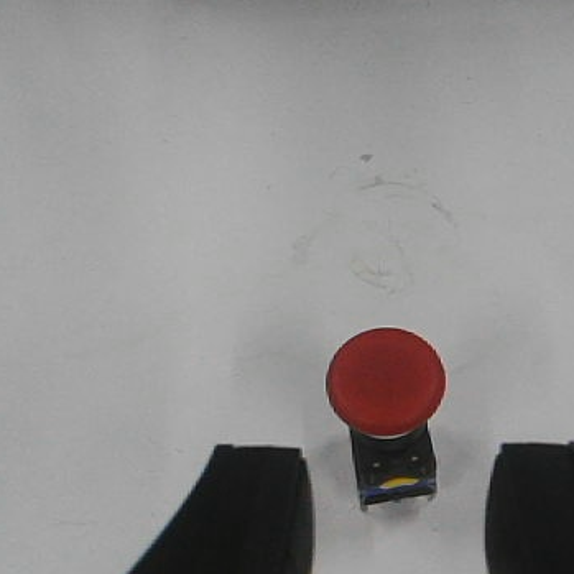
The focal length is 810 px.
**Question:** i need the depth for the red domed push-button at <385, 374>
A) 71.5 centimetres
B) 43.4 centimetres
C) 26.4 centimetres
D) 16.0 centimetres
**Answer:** C)

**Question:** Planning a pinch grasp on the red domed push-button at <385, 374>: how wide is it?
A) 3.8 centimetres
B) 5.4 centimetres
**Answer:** A)

